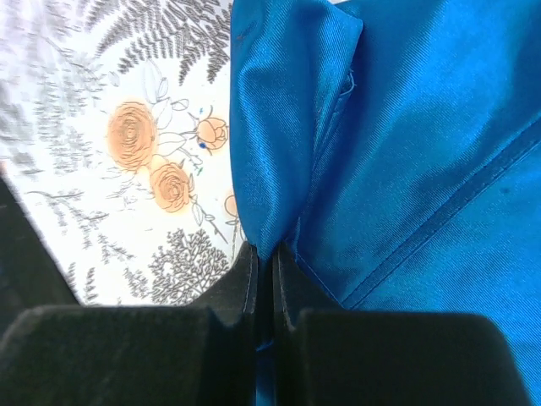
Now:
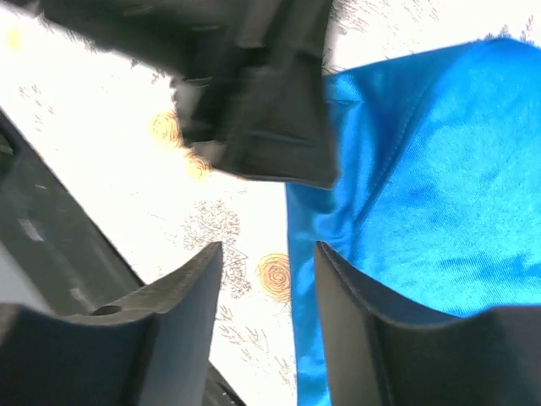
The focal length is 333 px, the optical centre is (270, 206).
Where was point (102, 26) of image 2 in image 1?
moved
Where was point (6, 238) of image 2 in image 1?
out of view
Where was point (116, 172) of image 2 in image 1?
[78, 189]
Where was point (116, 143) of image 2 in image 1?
[79, 152]
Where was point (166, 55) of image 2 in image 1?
moved
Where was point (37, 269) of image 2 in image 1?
out of view
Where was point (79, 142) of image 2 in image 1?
[41, 151]
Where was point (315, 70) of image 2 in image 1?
moved
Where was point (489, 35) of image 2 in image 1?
out of view
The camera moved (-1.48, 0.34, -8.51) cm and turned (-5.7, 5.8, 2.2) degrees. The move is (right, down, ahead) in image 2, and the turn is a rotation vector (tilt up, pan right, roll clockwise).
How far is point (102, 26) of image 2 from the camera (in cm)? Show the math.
In image 1: it moved, so can't triangulate
Depth by eye ≈ 11.2 cm
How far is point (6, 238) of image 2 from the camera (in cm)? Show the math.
In image 1: out of view, so can't triangulate
Depth by eye ≈ 35.3 cm
